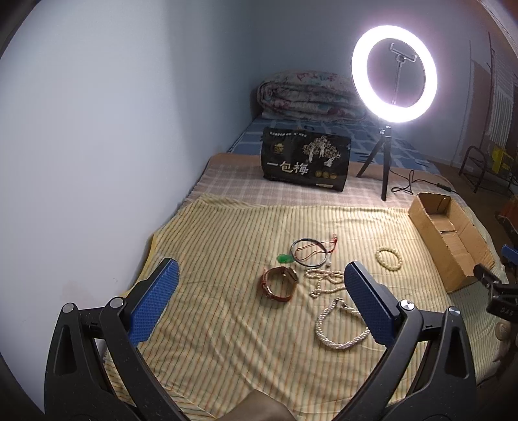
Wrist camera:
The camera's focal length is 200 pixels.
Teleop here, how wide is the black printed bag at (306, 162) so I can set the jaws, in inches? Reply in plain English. To fit around the black printed bag at (306, 162), the fingers should spread 5.7 in.
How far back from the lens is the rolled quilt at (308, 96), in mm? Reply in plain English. From where the picture was taken, the rolled quilt at (308, 96) is about 1058 mm away.
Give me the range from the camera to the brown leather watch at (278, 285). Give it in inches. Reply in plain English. The brown leather watch at (278, 285) sits 12.2 in from the camera.
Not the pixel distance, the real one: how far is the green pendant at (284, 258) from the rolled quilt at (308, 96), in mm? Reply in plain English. The real-world distance between the green pendant at (284, 258) and the rolled quilt at (308, 96) is approximately 1063 mm.
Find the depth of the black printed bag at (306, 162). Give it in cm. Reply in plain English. The estimated depth of the black printed bag at (306, 162) from the camera is 50.7 cm.
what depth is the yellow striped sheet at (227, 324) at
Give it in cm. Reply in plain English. The yellow striped sheet at (227, 324) has a depth from the camera of 25.7 cm.
